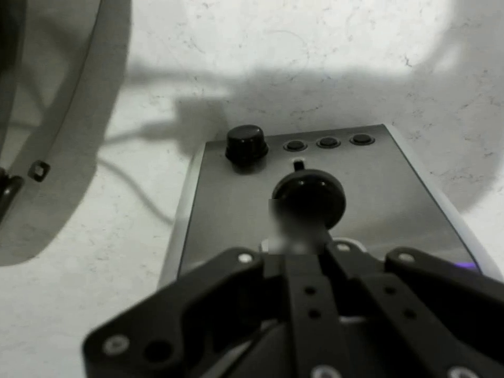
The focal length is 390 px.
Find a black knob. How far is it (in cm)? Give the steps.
Pixel: (246, 144)
Edge pixels: (225, 151), (264, 138)
Apparent span = √((264 - 225)² + (151 - 138)²) = 41 px
Physical span ≈ 2.7 cm
Depth = focal length × physical span / apparent span = 390 × 2.7 / 41 = 25.7 cm
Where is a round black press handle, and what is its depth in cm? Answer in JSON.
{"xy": [312, 190], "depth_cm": 16.7}
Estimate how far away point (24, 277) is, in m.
0.417
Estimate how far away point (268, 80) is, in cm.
28.5
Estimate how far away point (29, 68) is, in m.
0.165
